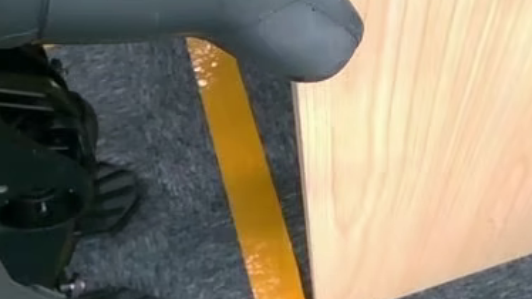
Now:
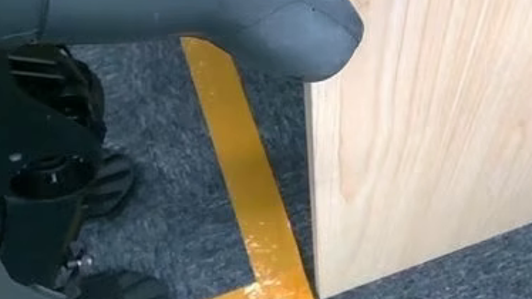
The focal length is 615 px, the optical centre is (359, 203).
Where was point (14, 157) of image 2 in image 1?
[1, 189]
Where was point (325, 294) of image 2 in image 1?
out of view
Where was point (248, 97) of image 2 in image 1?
[255, 115]
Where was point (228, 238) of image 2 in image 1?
[229, 258]
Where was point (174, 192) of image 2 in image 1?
[177, 210]
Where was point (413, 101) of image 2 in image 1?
[408, 138]
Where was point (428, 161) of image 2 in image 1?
[427, 194]
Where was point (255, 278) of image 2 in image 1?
out of view
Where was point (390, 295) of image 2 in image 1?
out of view
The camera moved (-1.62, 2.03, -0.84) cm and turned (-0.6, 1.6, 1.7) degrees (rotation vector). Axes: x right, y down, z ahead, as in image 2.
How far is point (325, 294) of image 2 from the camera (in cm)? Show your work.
Match in image 1: out of view, so can't triangulate
Depth by eye: about 69.3 cm
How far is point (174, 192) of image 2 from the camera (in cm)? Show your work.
Match in image 1: (177, 210)
Lens distortion: small
With the camera's turn undone = (177, 210) rotated by (0.6, -1.6, -1.7) degrees = (158, 209)
Disparity in y = 209 - 192 = 17 px
Pixels from centre = 209 - 203 = 6 px
Depth = (focal length * move down - pixels from centre * move ahead) / disparity = (615 * 2.03 - 6 * (-0.84)) / 17 = (1248.45 - (-5.04)) / 17 = 1253.49 / 17 = 73.7 cm
